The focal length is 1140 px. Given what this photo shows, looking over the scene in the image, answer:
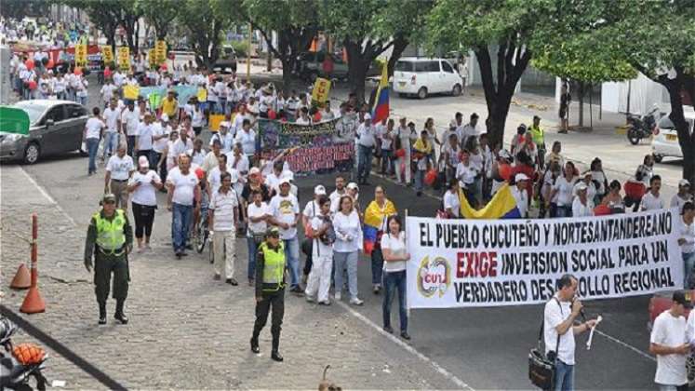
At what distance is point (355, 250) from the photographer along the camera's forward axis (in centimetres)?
1461

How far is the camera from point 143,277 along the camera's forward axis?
1581cm

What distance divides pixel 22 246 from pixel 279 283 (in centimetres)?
691

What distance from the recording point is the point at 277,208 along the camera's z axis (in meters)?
15.0

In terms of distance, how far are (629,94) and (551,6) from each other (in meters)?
26.5

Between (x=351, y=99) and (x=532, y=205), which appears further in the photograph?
(x=351, y=99)

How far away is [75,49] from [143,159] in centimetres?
3017

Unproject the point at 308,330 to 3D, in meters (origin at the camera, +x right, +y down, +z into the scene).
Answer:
(-0.46, 1.60, 13.54)

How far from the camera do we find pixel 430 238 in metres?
13.3

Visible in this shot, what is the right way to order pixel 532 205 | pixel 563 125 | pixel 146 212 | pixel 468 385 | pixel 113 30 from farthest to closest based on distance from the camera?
1. pixel 113 30
2. pixel 563 125
3. pixel 532 205
4. pixel 146 212
5. pixel 468 385

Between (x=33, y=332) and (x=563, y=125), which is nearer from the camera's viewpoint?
(x=33, y=332)

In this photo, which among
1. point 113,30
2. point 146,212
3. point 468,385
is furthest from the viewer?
point 113,30

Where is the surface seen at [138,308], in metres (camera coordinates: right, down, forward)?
(-2.61, 1.41, 14.23)

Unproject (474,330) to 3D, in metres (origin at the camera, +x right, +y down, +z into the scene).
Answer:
(1.52, 1.61, 13.70)

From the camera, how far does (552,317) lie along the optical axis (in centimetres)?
1028

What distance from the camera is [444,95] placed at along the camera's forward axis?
151ft

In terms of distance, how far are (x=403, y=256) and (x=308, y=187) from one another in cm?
964

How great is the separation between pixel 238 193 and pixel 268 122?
424 centimetres

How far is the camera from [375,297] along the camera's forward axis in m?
15.2

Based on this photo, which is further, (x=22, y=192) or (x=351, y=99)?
(x=351, y=99)

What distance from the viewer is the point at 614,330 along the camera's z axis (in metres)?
14.0

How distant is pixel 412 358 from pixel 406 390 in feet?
3.28

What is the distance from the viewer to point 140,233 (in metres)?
17.1
